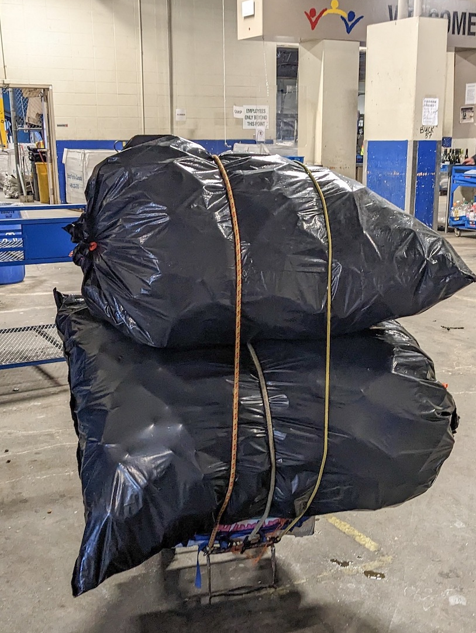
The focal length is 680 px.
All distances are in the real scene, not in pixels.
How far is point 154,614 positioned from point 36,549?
1.84ft

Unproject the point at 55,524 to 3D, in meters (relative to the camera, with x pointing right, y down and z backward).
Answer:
(-0.65, 0.75, -2.40)

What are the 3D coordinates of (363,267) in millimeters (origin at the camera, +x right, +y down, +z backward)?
(304, -118, -1639)

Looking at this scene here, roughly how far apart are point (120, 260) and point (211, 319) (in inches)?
10.7

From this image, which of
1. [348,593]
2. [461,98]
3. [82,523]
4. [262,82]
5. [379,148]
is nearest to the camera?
[348,593]

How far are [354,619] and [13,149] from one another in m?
14.1

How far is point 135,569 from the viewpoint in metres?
2.13

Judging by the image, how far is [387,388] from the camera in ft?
5.43

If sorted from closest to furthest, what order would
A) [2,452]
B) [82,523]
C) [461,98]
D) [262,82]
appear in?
[82,523]
[2,452]
[461,98]
[262,82]

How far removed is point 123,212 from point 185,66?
11.3 metres

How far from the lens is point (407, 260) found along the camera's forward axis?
1673 mm

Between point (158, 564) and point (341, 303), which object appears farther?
point (158, 564)

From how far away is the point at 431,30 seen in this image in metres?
7.52

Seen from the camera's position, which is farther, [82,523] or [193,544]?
[82,523]

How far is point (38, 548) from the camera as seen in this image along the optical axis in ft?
7.40

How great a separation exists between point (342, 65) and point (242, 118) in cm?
292

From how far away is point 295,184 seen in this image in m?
1.70

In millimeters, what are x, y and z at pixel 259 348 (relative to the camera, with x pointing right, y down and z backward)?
(54, 81, -1713)

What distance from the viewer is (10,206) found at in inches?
152

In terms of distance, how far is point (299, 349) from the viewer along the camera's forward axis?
170 centimetres

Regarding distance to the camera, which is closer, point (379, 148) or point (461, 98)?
point (379, 148)

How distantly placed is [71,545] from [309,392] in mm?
1143

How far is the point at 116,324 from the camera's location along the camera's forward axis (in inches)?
66.5
